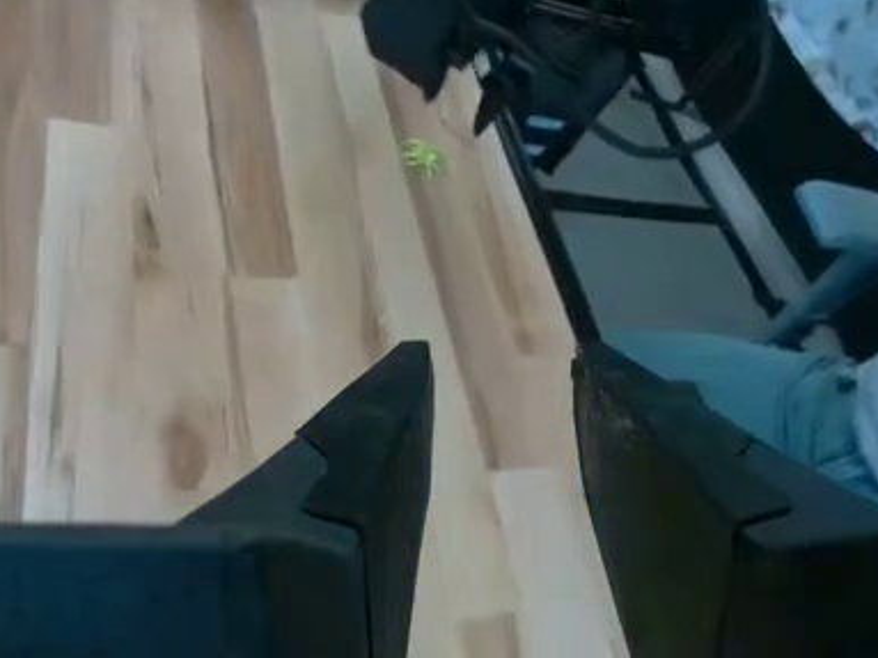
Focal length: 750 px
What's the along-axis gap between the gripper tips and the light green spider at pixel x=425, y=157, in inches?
Around 16.9 in.
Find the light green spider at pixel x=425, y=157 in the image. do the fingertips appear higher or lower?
Lower.
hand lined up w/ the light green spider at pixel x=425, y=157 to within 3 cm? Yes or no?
No.
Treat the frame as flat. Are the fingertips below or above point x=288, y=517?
Above.
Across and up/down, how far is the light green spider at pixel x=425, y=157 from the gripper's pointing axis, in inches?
1.0 in to the left and 2.5 in down.
